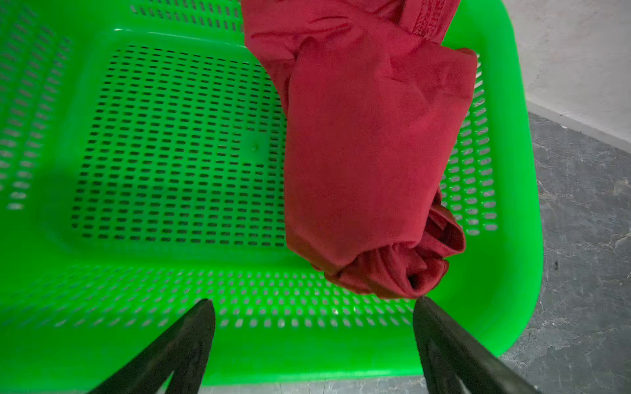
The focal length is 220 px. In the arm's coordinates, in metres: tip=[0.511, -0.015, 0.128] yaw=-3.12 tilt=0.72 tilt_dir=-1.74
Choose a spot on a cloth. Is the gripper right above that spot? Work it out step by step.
Cloth: pixel (375, 89)
Spot straight below the gripper: (299, 290)
Offset right in the image ≈ 0.047 m
Offset up in the image ≈ 0.124 m
Image right, in the arm's axes = (cos(yaw), sin(yaw)) = (cos(-3.12), sin(-3.12)) = (-1.000, -0.022)
Image up, in the arm's axes = (-sin(yaw), cos(yaw)) = (0.022, -1.000)
Move = offset right × image right + offset up × image up = 0.047 × (-1.000, -0.022) + 0.124 × (0.022, -1.000) = (-0.044, -0.125) m
Goal = tip + move = (0.511, -0.015) + (-0.044, -0.125) = (0.467, -0.140) m
Length of the move = √((-0.044)² + (-0.125)²) = 0.133 m
Lined up (within 0.02 m)? 0.133 ≥ 0.02, so no
